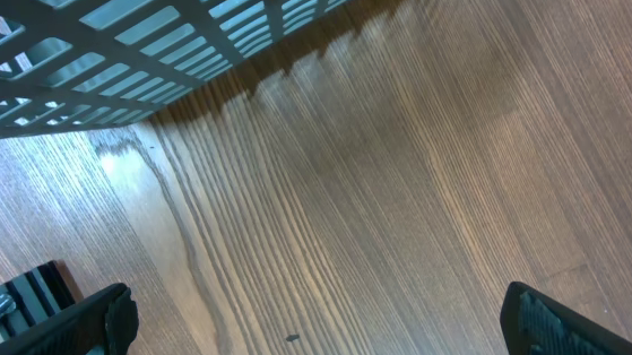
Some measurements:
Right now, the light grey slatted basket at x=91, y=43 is 126 millimetres from the gripper tips.
